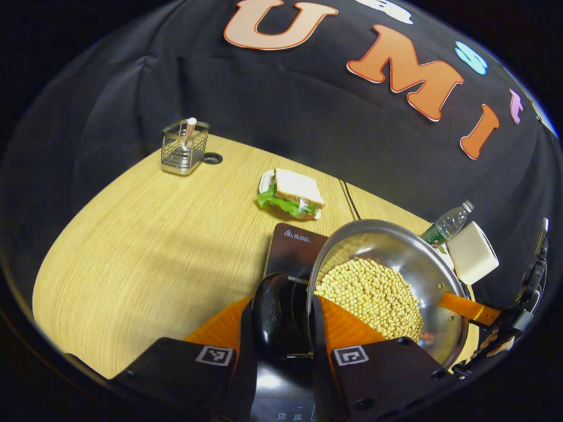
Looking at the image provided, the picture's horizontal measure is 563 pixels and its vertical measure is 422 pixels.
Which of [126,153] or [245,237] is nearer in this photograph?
[245,237]

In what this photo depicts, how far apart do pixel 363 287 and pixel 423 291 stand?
11.4 cm

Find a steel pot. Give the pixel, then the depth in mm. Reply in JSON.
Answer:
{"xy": [377, 232], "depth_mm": 217}

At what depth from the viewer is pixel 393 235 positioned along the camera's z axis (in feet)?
0.73

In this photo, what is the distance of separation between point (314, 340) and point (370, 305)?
0.447ft

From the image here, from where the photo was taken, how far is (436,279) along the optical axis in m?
0.19

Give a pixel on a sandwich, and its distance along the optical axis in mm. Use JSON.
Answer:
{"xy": [293, 193], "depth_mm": 373}

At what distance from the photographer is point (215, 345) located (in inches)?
2.60

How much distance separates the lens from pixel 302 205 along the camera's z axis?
0.37m

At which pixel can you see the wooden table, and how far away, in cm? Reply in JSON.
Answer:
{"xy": [148, 247], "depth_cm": 22.3}

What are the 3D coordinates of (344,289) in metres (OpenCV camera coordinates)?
(0.068, 0.095, 0.182)

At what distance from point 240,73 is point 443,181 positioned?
2.703ft

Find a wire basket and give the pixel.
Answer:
(184,148)

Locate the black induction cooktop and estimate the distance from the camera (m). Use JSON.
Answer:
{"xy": [296, 244], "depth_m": 0.268}

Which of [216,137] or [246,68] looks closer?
[246,68]

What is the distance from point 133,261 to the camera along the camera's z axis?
0.644 ft

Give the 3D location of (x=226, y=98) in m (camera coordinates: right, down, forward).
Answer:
(-0.174, -0.408, 0.497)

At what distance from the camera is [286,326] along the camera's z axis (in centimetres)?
9.3

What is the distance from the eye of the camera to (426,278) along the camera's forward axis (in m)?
0.20

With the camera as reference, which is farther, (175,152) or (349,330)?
(175,152)

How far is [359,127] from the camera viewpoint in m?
0.50

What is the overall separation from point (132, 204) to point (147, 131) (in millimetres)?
490
